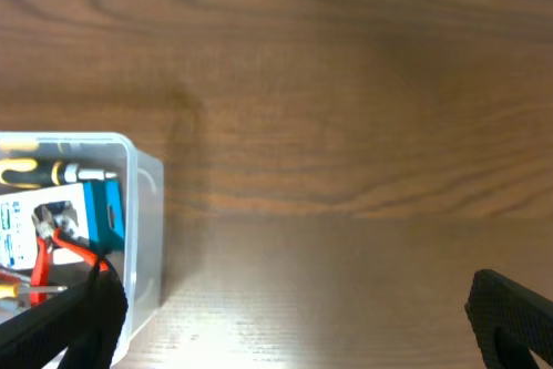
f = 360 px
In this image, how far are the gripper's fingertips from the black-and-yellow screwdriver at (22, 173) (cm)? 37.8 cm.
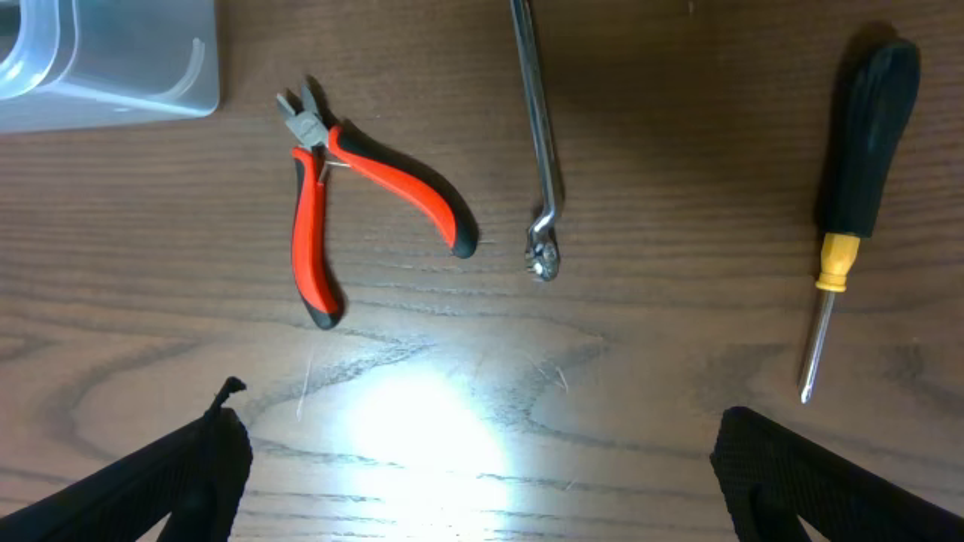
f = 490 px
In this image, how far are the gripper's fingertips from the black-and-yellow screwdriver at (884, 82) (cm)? 21.0 cm.
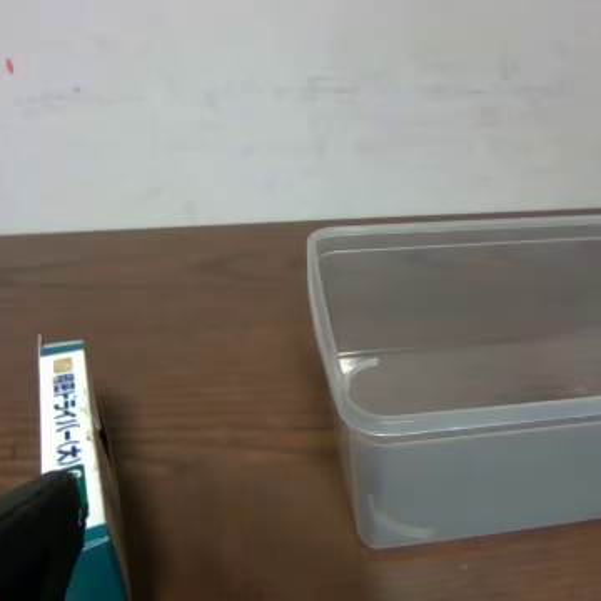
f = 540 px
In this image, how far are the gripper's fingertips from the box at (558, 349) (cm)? 35.5 cm.
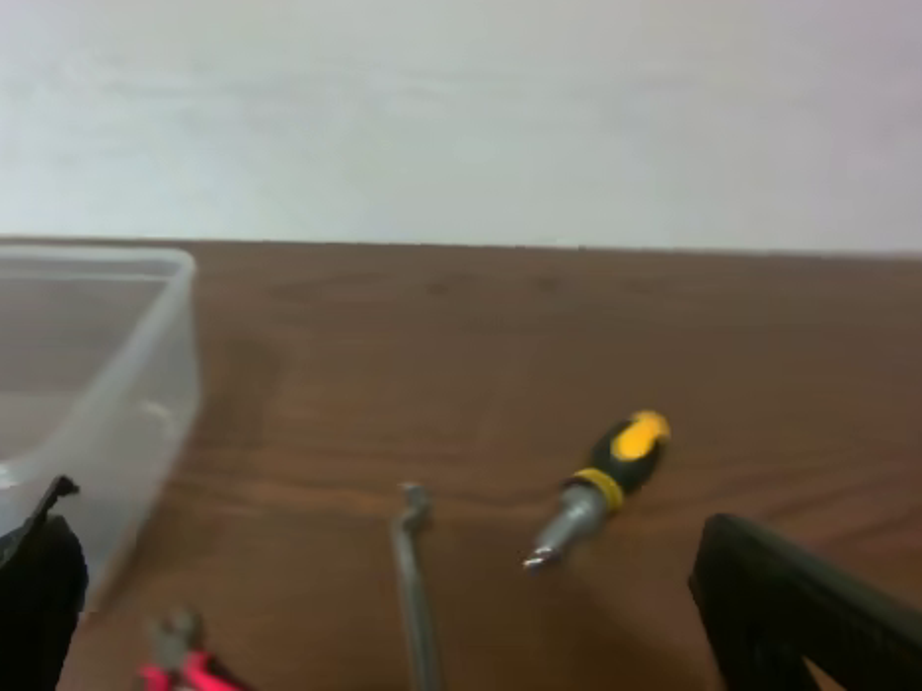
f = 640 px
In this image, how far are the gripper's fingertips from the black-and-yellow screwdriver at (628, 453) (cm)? 26.8 cm.
